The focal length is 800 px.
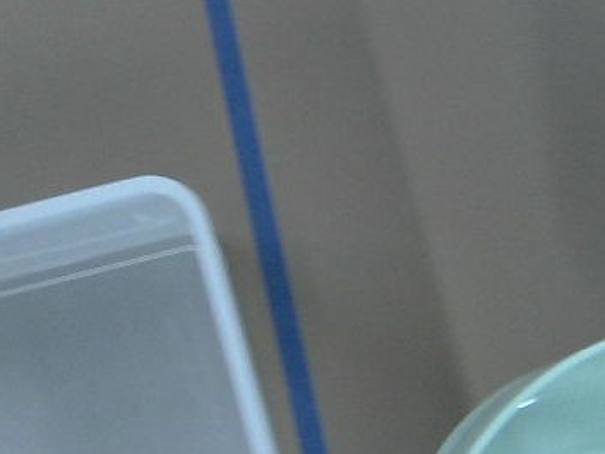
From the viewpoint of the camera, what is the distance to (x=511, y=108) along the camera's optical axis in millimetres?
322

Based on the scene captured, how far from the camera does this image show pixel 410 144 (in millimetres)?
321

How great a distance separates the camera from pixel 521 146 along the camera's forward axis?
321 millimetres

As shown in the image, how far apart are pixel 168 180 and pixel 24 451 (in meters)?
0.118

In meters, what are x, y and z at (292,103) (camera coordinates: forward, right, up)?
(0.322, -0.004, 0.050)

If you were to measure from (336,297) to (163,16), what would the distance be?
0.133 meters

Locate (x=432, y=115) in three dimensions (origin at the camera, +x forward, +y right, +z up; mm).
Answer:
(322, 53, 45)

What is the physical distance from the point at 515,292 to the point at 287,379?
3.86 inches

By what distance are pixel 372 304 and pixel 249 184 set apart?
0.069 metres

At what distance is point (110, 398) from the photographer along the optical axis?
12.48 inches

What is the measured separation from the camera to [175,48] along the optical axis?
322 mm

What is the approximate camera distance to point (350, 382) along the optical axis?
31.8cm

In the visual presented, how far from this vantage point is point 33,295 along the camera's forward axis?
1.045 feet

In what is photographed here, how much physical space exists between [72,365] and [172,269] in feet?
0.173

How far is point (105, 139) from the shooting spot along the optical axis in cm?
32.1

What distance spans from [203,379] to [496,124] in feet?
0.512

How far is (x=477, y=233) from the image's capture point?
0.320 m

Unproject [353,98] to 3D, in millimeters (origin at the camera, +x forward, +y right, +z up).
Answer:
(322, 21, 52)
